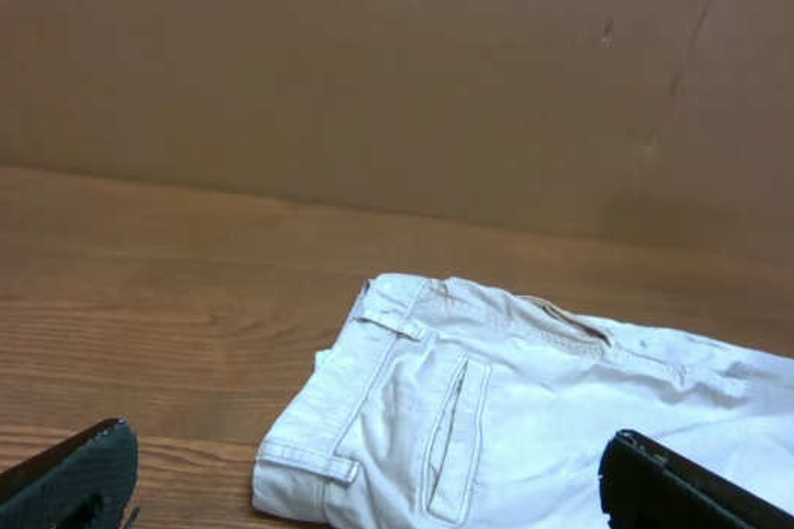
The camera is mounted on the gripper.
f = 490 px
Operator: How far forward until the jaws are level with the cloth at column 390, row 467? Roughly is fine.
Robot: approximately 12 centimeters
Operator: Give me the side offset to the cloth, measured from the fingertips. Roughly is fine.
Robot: right 1 centimeter
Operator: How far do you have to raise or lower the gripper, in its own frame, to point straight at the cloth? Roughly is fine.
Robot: down 14 centimeters
